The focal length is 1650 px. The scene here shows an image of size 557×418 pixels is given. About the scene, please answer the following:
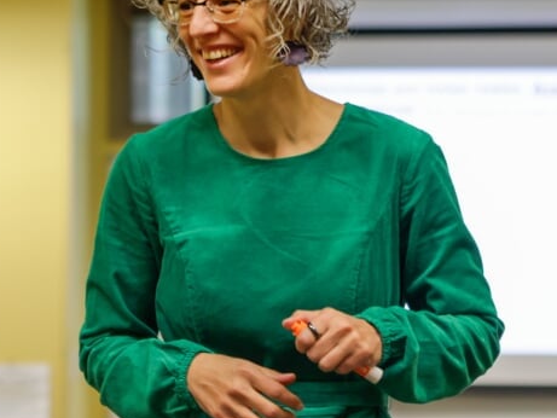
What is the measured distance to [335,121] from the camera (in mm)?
1564

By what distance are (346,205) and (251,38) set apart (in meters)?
0.18

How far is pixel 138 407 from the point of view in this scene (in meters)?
1.45

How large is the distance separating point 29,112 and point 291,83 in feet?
14.8

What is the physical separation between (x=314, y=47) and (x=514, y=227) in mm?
5059

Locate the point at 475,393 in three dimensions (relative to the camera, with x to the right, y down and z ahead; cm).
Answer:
(75, 71, 649)

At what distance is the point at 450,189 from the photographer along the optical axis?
1.56 meters

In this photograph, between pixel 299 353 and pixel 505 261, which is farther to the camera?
pixel 505 261

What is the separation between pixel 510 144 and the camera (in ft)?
21.3

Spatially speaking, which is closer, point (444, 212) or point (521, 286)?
point (444, 212)

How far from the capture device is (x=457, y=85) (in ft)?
21.3

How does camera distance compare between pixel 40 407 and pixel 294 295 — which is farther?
pixel 40 407

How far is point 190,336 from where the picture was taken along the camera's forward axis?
4.97 ft

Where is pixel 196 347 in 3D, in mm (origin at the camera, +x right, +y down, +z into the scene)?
(-72, 122, 1461)

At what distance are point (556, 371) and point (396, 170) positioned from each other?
16.6 ft

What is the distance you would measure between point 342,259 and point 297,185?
8cm

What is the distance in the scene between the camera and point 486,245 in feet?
21.3

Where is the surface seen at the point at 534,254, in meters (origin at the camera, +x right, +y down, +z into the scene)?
(0.98, 0.17, 6.51)

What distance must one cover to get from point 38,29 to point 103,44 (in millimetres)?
713

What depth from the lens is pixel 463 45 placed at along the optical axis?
6.51 m

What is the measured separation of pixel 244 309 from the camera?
1484 millimetres
